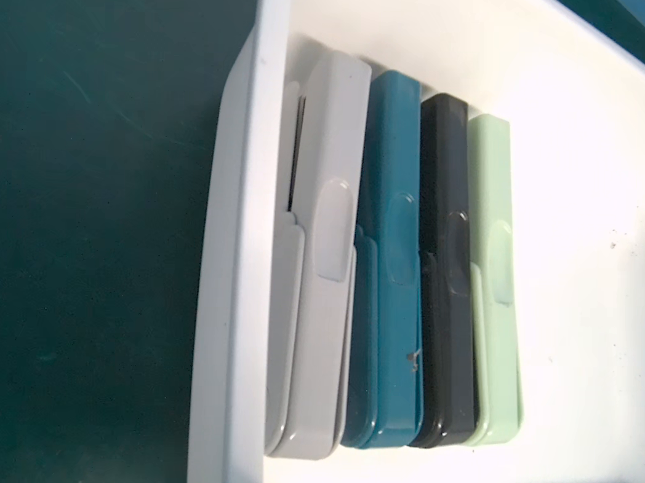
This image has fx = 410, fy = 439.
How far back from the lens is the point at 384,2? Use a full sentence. Relative to the camera, the point at 384,2 sits at a depth of 14.5 cm.
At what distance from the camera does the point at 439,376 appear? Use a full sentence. The z-distance from the camera to the point at 439,376 is 16.4 cm.
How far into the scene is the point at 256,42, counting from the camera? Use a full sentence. The point at 256,42 sits 9.1 cm from the camera.
